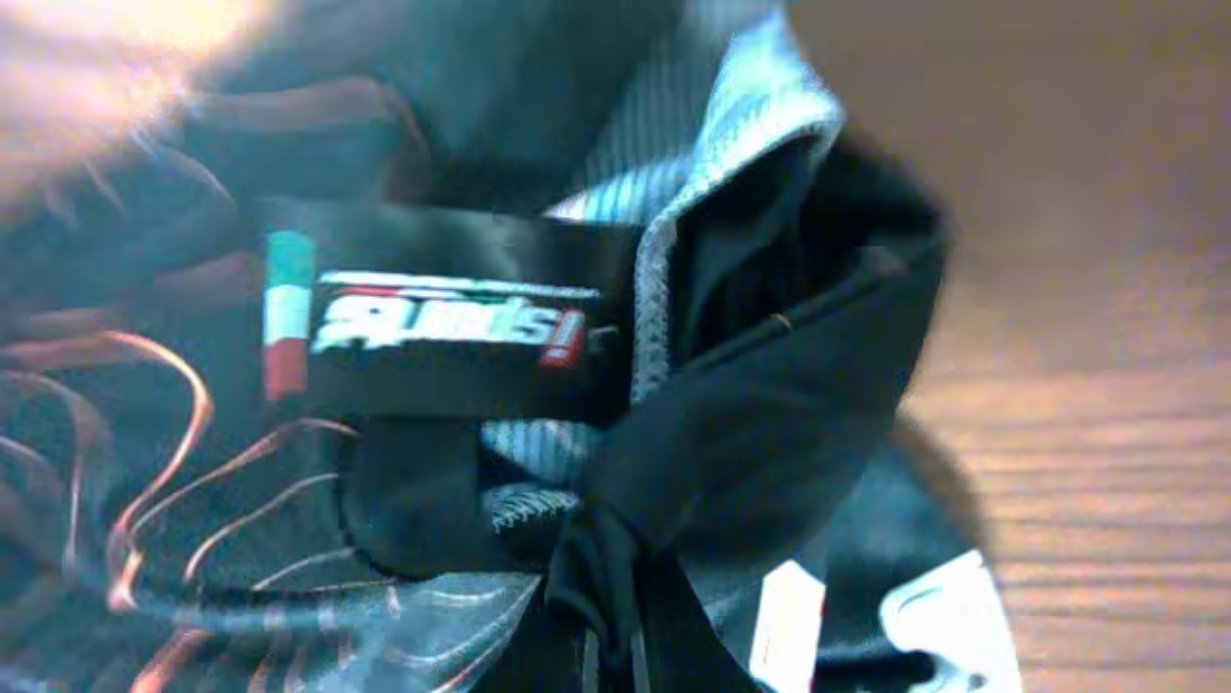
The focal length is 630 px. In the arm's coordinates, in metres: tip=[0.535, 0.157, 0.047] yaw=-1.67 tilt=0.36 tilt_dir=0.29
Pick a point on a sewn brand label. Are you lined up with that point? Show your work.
Sewn brand label: pixel (452, 316)
Where the gripper would land: (642, 470)
Gap right in the image ~ -0.040 m
Gap up in the image ~ 0.036 m
Image right, in the arm's axes = (cos(yaw), sin(yaw)) = (cos(-1.67), sin(-1.67)) = (-0.099, -0.995)
Image up, in the arm's axes = (-sin(yaw), cos(yaw)) = (0.995, -0.099)
Move = gap right * image right + gap up * image up = -0.040 * (-0.099, -0.995) + 0.036 * (0.995, -0.099) = (0.040, 0.036) m
Goal = tip + move = (0.535, 0.157) + (0.040, 0.036) = (0.575, 0.193) m
Distance to move = sqrt(0.040**2 + 0.036**2) = 0.054 m
Lined up (within 0.02 m)? 0.054 >= 0.02, so no
